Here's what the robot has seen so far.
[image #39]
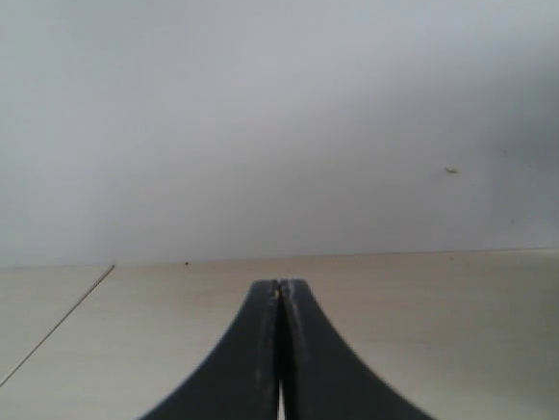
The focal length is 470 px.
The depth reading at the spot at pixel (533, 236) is 679 mm.
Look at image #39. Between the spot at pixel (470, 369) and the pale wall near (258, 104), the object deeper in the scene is the pale wall near (258, 104).
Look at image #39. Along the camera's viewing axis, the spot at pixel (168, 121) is 662 mm out.
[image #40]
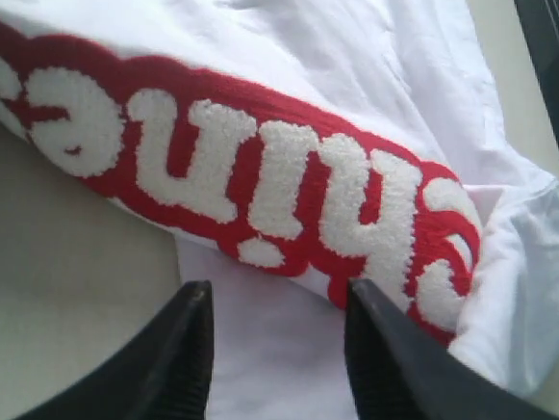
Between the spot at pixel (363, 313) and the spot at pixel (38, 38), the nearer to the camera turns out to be the spot at pixel (363, 313).
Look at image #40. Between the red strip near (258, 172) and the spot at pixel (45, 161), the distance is 100 mm.
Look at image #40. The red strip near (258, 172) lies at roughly 184 mm from the camera.
